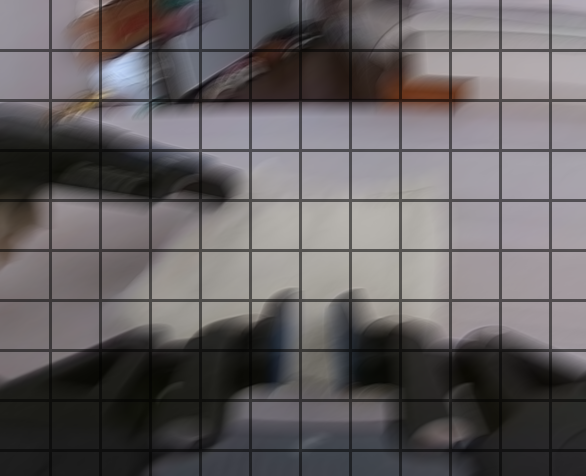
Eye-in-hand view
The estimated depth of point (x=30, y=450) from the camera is 0.049 m.
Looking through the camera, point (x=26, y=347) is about 0.219 m away.
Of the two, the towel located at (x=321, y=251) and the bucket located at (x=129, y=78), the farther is the bucket.
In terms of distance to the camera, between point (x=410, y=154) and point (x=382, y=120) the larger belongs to point (x=382, y=120).
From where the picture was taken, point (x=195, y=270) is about 0.231 m away.
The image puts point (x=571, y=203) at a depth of 0.235 m.
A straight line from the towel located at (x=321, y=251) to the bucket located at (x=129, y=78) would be 2.066 m long.
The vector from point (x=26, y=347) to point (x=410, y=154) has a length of 0.290 m.
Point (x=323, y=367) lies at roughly 0.174 m from the camera.
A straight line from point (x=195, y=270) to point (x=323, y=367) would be 0.092 m long.
